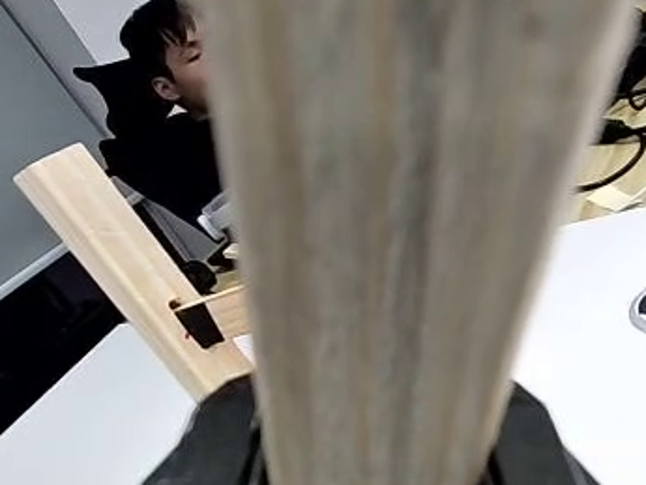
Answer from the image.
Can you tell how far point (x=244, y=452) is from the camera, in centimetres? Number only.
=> 6.4
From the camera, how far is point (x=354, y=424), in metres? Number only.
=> 0.059
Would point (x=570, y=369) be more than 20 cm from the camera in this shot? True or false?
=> true
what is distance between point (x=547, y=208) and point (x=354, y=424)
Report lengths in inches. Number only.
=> 1.2
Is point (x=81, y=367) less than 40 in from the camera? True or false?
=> true
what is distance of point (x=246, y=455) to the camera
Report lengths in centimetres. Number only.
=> 6.4
